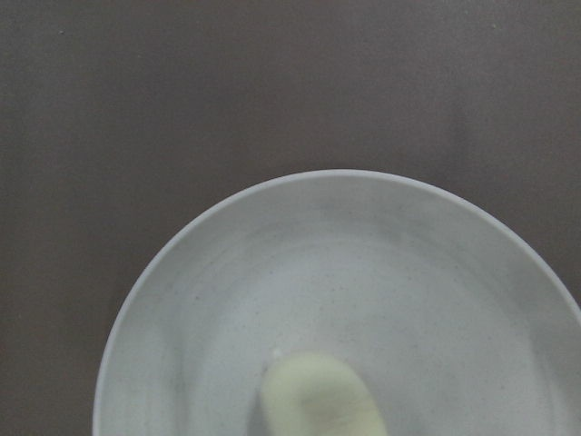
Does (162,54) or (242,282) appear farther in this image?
(162,54)

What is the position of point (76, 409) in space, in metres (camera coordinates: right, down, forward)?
(-0.101, 0.090, 0.196)

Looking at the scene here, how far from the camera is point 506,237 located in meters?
0.161

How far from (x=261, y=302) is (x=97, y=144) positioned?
0.383 feet

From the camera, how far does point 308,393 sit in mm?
180

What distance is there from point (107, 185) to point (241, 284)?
0.086 metres

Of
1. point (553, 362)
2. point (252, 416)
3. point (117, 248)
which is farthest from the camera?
point (117, 248)

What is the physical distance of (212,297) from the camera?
18.6cm

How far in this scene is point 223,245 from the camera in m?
0.183

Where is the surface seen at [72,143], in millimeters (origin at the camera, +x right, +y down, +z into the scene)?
(-113, -38, 215)

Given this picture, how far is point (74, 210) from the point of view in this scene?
210 mm

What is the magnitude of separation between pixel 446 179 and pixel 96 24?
197 mm

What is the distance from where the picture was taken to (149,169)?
20.9 cm

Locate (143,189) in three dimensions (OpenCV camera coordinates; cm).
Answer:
(-7.3, -1.3, 20.7)

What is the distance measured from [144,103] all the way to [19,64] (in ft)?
0.253

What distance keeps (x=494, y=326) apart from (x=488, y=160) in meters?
0.074

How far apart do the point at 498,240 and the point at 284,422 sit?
116mm

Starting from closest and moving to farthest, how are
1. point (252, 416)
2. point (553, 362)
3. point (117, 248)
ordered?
1. point (553, 362)
2. point (252, 416)
3. point (117, 248)

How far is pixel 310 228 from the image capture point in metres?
0.185

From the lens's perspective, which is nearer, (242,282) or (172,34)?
(242,282)

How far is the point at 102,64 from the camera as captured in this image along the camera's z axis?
22.0 centimetres

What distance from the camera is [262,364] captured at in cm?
18.4

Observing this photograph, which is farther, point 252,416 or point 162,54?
point 162,54
